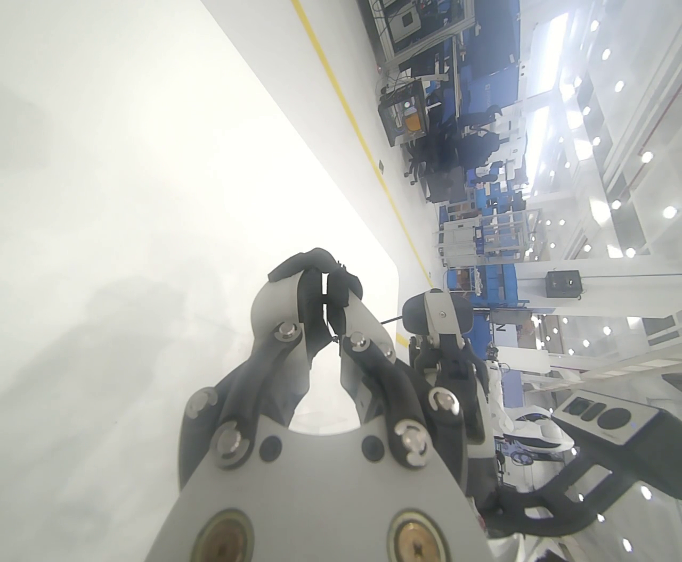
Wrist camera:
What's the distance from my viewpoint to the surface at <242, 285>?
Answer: 25.8 cm.
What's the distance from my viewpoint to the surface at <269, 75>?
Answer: 122.8 cm.
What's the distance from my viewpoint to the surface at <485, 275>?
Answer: 584.8 cm.
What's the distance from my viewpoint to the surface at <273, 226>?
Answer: 30.2 cm.
